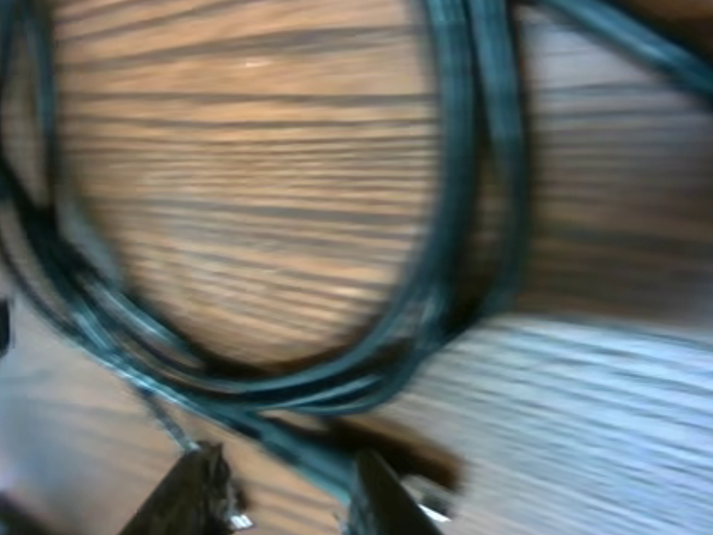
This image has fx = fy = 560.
(1) Camera distance of the point at (624, 81)?
Solution: Approximately 76 millimetres.
(2) How far are the point at (505, 219) and the point at (229, 361) from each other?
Solution: ~94 millimetres
(3) Check whether the distance from the camera to the point at (229, 361) exceeds 220 millimetres. (Y/N)
Solution: N
(4) Let me know the depth of the point at (324, 228).
Solution: That's 114 millimetres.
(5) What's the difference between how far the point at (110, 26) is and how far the point at (505, 219) is from the camera?
Solution: Looks like 25 millimetres.
(6) How far does the point at (426, 122) lie from the point of view of this shot?
Solution: Maybe 93 millimetres.
(7) please estimate depth for the point at (358, 446)
Solution: Estimated at 144 millimetres.
